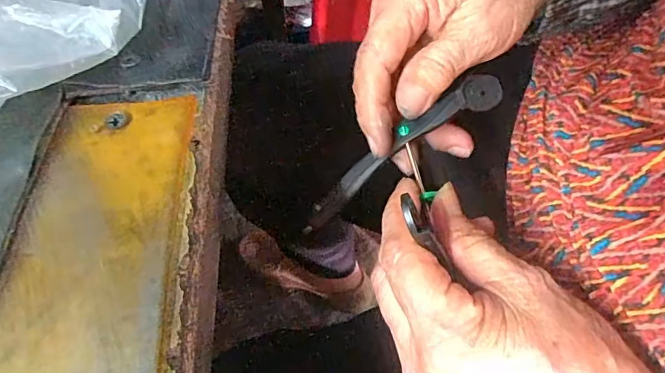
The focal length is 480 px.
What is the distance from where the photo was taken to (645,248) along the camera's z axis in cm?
19.5

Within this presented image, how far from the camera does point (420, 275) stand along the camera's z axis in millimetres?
176

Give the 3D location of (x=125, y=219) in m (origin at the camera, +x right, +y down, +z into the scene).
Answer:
(-0.063, 0.010, 0.146)

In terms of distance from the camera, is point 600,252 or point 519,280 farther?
point 600,252

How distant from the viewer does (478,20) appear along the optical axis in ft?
0.731

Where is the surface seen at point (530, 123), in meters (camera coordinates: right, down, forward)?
(0.119, -0.038, 0.291)

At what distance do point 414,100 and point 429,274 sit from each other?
87 mm

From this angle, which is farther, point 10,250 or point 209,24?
point 209,24

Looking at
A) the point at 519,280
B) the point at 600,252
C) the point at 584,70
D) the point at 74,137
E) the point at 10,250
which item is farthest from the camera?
the point at 584,70

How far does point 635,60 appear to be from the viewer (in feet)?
0.729

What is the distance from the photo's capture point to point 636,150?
0.195 meters

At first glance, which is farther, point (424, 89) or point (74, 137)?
point (424, 89)

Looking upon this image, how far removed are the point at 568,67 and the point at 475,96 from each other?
0.347 feet

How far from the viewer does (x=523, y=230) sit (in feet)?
0.904

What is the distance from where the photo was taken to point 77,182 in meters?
0.152

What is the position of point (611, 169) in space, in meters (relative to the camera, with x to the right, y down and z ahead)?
(0.120, -0.007, 0.209)

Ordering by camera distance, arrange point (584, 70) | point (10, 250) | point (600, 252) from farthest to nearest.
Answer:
point (584, 70) → point (600, 252) → point (10, 250)

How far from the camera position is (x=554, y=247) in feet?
0.808

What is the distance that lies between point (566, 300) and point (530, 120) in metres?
0.144

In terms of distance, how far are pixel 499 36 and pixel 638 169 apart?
0.276 ft

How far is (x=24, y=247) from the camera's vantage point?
0.452ft

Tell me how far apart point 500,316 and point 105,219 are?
0.441ft

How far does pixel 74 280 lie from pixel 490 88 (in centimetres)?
19.2
